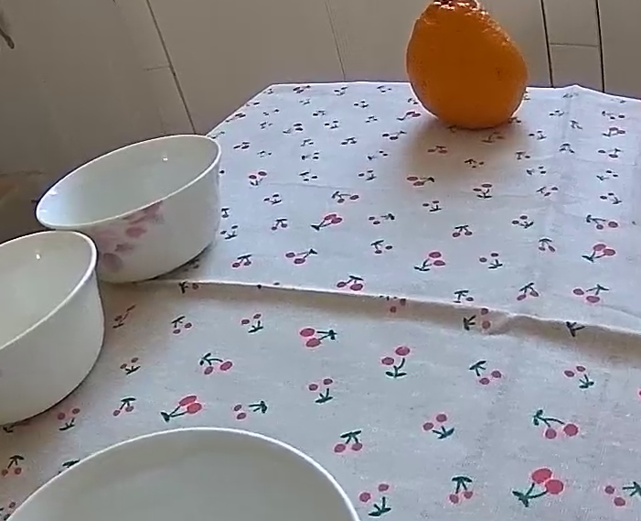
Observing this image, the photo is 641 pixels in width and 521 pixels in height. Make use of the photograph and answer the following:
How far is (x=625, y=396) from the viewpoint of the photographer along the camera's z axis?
0.786ft

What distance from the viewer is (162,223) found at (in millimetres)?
339

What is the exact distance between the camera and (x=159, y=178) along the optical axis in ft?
1.356

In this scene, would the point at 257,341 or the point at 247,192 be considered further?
the point at 247,192

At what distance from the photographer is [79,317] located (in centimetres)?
28.2

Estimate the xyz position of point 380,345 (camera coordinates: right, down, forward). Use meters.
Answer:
(0.026, 0.036, 0.290)

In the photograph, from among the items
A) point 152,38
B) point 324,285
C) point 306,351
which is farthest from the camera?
point 152,38

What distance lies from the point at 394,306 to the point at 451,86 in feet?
0.647

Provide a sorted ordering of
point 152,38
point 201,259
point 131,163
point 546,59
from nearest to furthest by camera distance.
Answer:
point 201,259
point 131,163
point 546,59
point 152,38

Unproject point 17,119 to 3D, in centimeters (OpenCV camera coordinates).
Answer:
(-76.6, -40.1, 164.2)

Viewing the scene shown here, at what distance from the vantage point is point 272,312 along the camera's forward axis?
1.066 ft

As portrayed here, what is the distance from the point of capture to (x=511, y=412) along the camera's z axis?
9.59 inches

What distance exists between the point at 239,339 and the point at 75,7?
4.246 feet

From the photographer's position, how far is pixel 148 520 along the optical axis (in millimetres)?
163

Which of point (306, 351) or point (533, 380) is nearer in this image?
point (533, 380)

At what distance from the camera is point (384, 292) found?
0.321 meters

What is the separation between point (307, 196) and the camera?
1.375 ft

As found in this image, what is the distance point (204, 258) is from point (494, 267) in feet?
0.519

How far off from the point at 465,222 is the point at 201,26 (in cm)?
105.4

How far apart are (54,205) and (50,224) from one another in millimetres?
46

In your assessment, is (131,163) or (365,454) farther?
(131,163)

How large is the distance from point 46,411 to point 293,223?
0.175 meters

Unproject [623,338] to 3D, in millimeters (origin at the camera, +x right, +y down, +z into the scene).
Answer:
(125, 26, 262)
